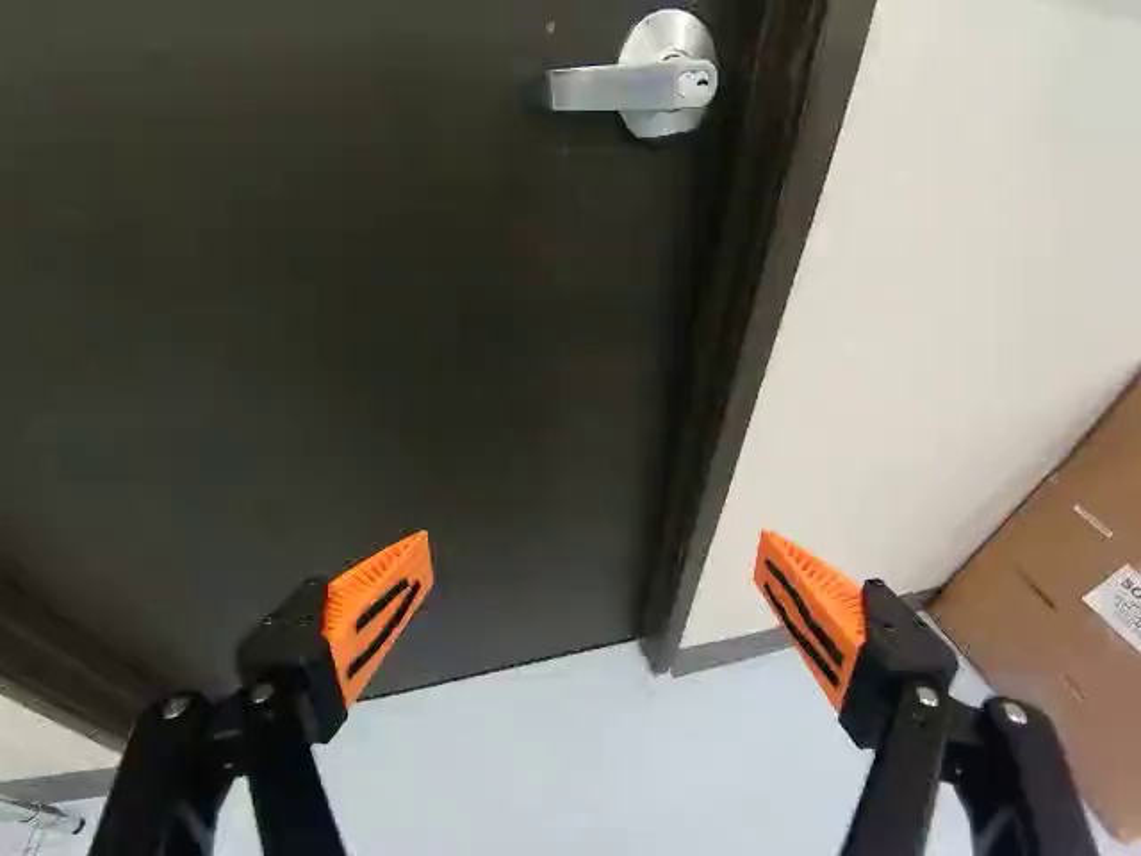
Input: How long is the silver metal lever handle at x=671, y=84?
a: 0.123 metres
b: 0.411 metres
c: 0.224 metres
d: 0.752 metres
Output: a
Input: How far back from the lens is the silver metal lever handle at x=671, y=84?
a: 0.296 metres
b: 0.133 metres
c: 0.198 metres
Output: a
